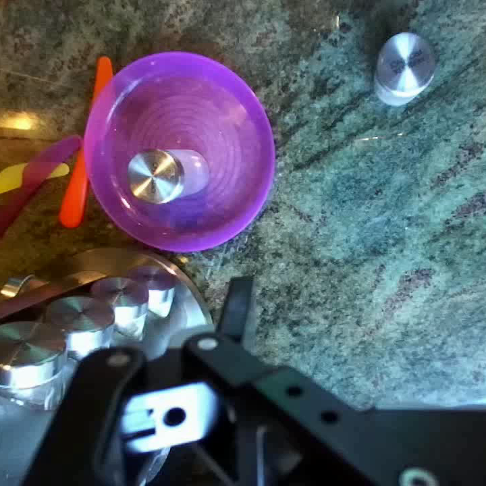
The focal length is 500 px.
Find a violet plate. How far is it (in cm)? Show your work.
Pixel: (235, 203)
Endpoints: (150, 54), (209, 248)
Span in pixels = √((209 - 150)² + (248 - 54)²) = 203 px
Physical span ≈ 19.0 cm
Distance = focal length · physical span / span in pixels = 500 · 19.0 / 203 = 46.8 cm
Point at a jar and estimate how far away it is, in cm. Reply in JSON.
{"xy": [157, 176], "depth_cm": 40.1}
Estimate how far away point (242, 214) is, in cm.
48.0
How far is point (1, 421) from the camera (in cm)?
27.9
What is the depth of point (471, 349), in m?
0.491
